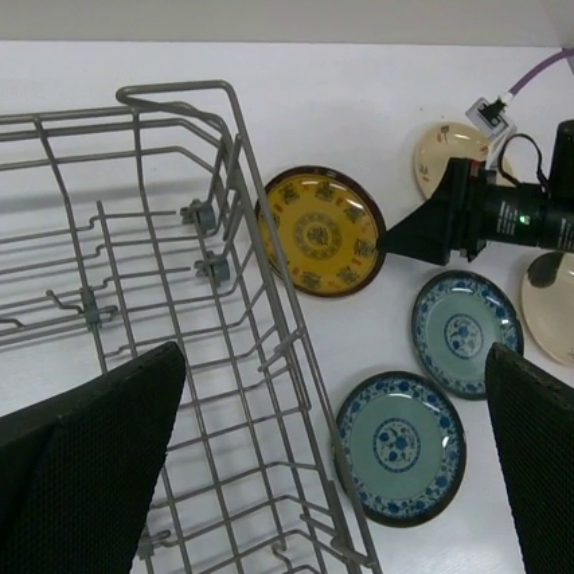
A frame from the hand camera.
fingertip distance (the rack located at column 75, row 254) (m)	0.408
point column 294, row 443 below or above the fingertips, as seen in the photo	below
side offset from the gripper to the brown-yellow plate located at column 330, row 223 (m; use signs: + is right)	-0.021
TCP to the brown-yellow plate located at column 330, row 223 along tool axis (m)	0.344
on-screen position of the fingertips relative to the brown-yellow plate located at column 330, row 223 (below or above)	below
